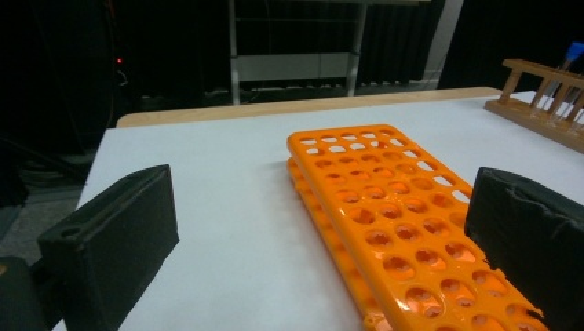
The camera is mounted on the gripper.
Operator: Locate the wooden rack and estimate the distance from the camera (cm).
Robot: (541, 111), 49 cm
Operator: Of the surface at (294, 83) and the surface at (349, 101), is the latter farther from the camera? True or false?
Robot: false
